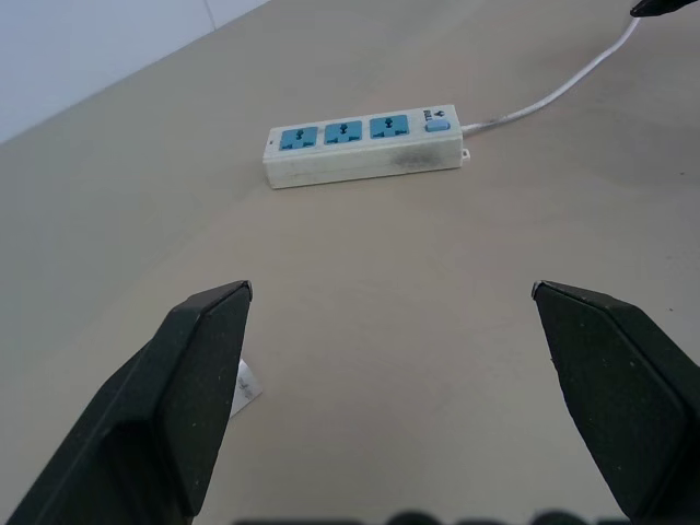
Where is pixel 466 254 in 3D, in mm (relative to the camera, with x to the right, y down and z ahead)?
(85, -7, 314)

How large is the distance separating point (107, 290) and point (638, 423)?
0.365m

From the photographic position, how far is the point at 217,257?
351 mm

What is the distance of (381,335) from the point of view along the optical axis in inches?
10.99

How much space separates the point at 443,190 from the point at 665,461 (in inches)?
12.45

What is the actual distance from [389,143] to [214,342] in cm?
31.8

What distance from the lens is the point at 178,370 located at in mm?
64

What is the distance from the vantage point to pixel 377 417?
0.243m

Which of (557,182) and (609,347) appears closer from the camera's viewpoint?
(609,347)

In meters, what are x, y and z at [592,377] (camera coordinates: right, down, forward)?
(0.045, 0.021, 0.080)

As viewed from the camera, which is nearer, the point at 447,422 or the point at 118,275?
the point at 447,422

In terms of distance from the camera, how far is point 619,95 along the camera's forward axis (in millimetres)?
407

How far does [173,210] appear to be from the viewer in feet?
1.314

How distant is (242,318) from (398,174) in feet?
1.015

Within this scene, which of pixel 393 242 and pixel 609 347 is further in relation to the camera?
pixel 393 242

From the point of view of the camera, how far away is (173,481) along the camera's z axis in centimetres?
6.4

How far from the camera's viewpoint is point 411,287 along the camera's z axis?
0.302 metres

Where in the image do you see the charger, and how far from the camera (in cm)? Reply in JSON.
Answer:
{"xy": [246, 386], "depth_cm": 26.4}
